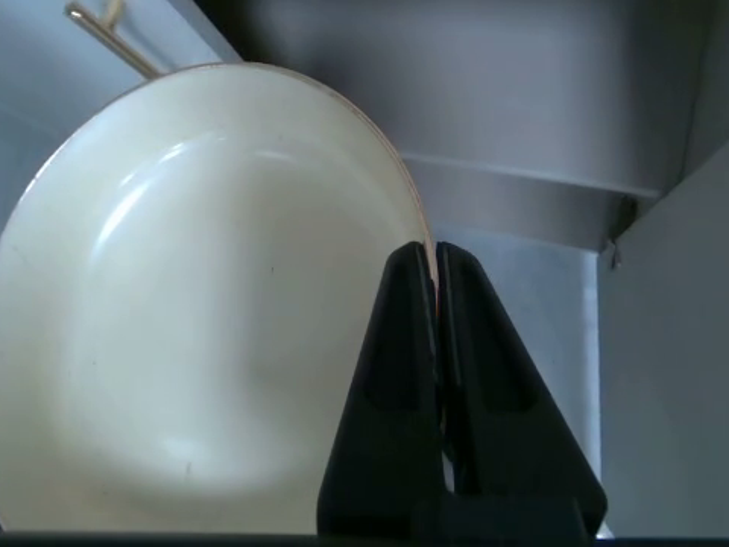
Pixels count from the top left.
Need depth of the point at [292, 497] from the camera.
154 mm
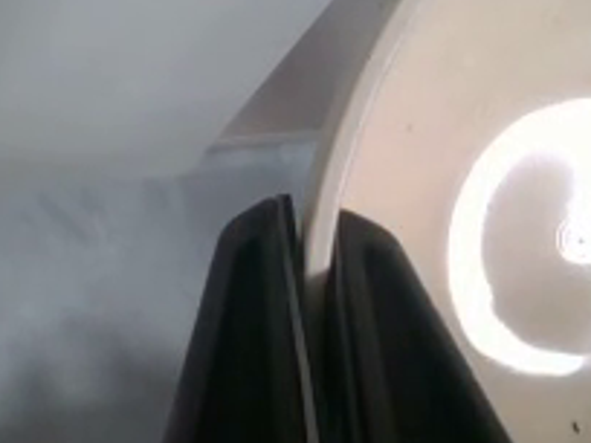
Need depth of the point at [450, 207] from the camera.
155 mm
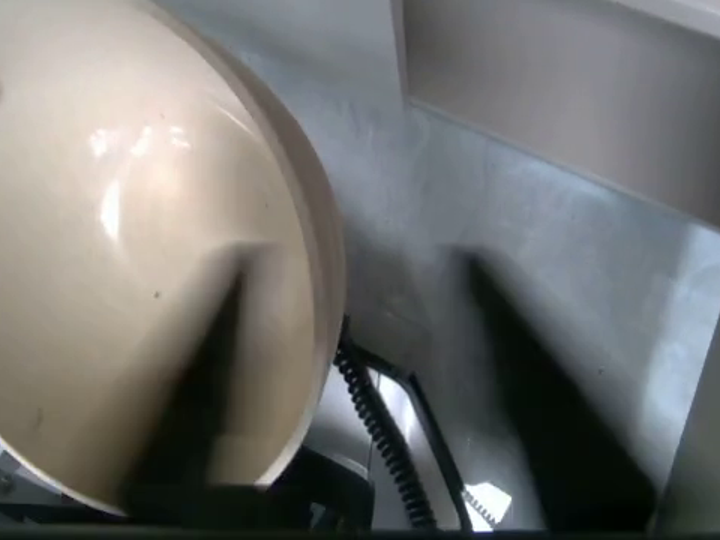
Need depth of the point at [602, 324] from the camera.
637 mm
